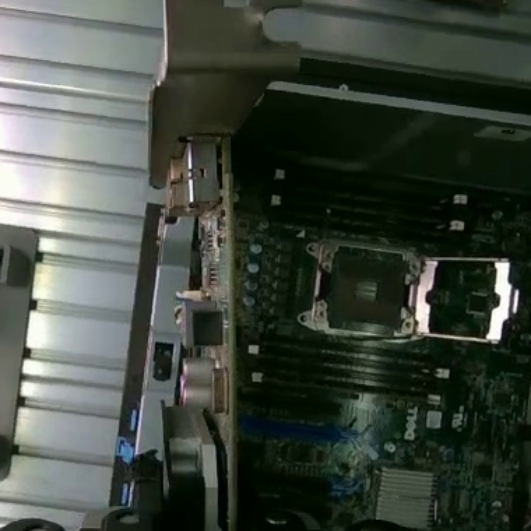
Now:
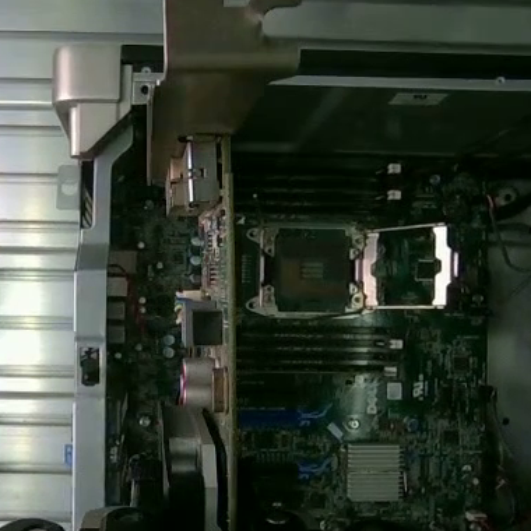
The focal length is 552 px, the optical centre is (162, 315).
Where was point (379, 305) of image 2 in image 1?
[429, 332]
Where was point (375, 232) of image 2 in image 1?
[434, 260]
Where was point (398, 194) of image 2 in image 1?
[462, 226]
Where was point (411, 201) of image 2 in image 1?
[471, 234]
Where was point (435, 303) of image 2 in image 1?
[489, 337]
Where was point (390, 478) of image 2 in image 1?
[421, 505]
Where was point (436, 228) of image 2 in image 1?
[499, 263]
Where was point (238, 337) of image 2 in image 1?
[285, 348]
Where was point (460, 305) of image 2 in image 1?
[509, 341]
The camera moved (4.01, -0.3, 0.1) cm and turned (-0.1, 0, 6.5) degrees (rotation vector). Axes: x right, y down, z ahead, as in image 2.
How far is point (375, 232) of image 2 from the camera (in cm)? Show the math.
Same point in image 1: (434, 260)
Lens distortion: small
Corrected for the turn = (434, 260) rotated by (0.1, 0, -6.5) degrees = (426, 229)
Shift in x = 426 - 375 = 51 px
Pixels from centre = 426 - 162 = 264 px
Depth = (focal length * move right - pixels from centre * move ahead) / shift = (552 * 4.01 - 264 * 0.1) / 51 = (2213.52 - 26.4) / 51 = 2187.12 / 51 = 42.9 cm
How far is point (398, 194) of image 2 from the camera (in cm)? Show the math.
Same point in image 1: (462, 226)
Lens distortion: small
Corrected for the turn = (462, 226) rotated by (0.1, 0, -6.5) degrees = (450, 192)
Shift in x = 450 - 398 = 52 px
Pixels from centre = 450 - 162 = 288 px
Depth = (focal length * move right - pixels from centre * move ahead) / shift = (552 * 4.01 - 288 * 0.1) / 52 = (2213.52 - 28.8) / 52 = 2184.72 / 52 = 42.0 cm
